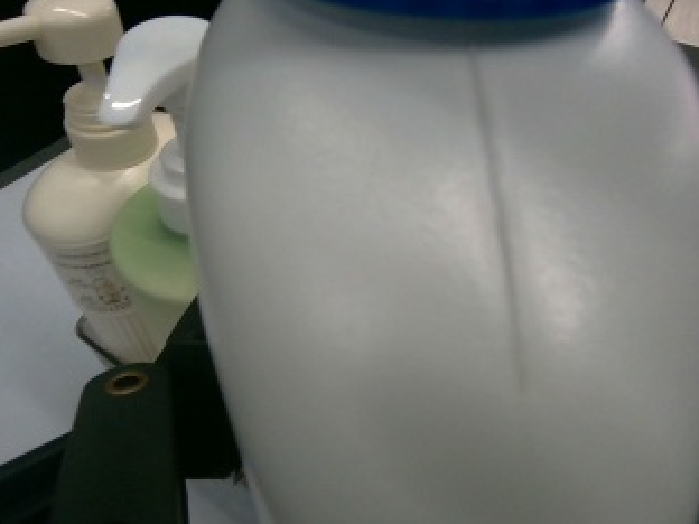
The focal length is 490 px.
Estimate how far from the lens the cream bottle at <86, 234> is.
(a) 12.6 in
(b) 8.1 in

b

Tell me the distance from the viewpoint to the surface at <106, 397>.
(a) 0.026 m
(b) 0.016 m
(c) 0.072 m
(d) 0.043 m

c

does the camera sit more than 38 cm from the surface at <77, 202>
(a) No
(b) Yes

a

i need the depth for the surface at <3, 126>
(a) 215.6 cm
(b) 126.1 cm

b

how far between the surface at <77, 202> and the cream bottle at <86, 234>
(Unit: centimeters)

1.4 cm

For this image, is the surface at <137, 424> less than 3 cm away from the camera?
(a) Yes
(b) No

b

